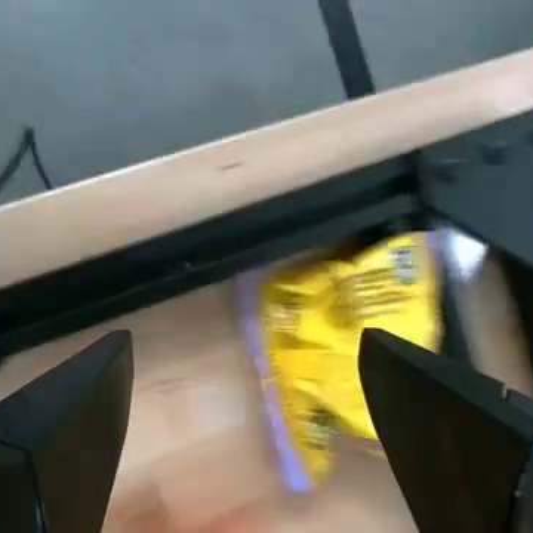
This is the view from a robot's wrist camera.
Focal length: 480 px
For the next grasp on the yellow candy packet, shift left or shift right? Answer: Right.
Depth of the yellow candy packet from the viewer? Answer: Approximately 0.159 meters.
